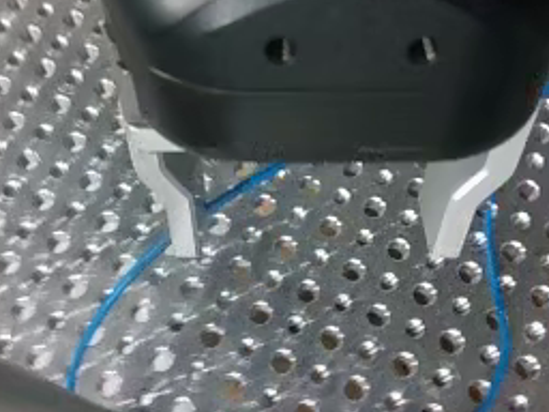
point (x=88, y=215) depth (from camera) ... 261 mm
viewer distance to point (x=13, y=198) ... 264 mm
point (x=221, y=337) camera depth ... 244 mm
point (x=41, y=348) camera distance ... 241 mm
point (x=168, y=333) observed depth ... 244 mm
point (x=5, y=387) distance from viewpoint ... 109 mm
